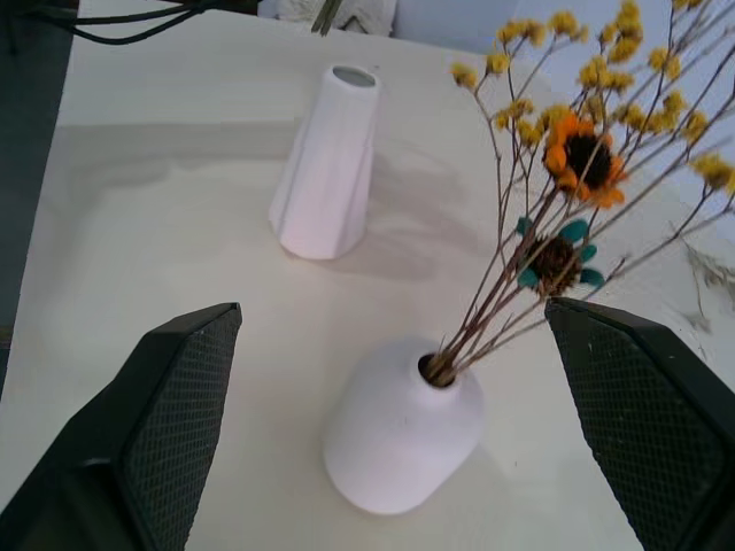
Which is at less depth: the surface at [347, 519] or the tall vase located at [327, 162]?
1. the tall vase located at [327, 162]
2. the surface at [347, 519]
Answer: 2
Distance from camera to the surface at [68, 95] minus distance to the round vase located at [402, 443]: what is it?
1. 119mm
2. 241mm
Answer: 2
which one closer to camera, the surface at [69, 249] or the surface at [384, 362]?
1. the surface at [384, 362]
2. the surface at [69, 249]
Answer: 1
